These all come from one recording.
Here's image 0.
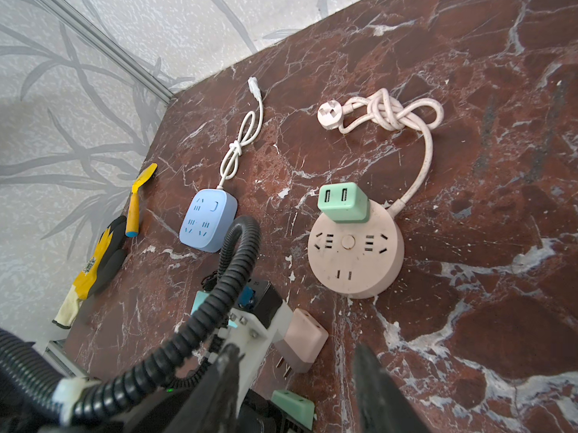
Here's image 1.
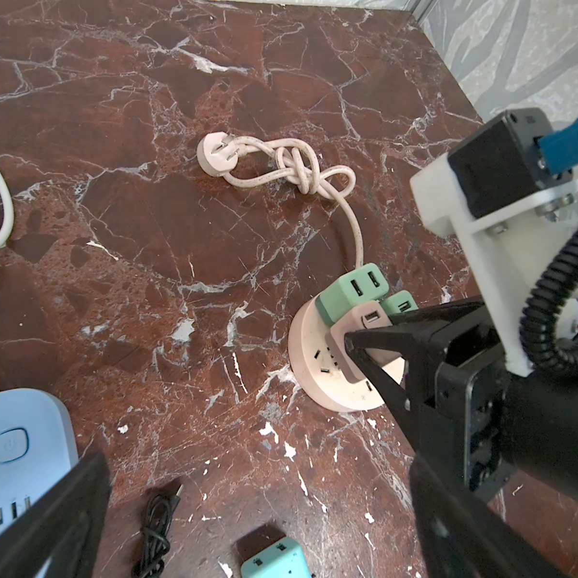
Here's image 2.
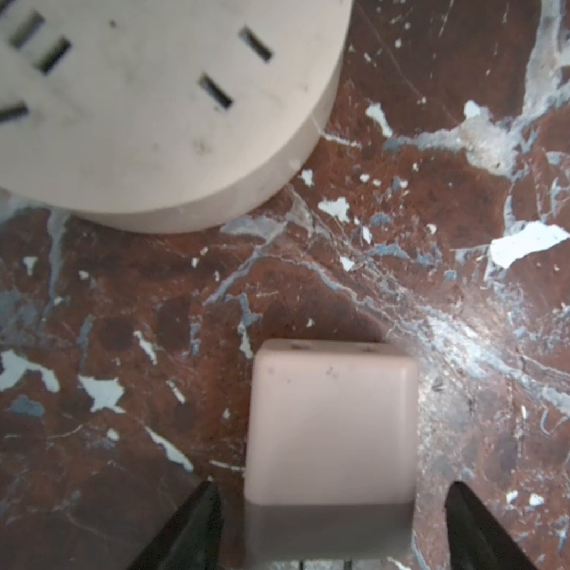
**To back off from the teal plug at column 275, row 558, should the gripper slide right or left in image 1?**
left

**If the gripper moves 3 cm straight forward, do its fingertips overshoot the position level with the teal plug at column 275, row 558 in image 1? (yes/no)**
no

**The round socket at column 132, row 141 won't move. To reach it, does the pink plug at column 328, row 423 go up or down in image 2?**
up

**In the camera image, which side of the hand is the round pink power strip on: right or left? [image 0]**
right

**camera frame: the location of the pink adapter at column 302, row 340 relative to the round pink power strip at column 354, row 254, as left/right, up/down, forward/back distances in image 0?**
5.4 cm left; 8.3 cm down; 0.2 cm back

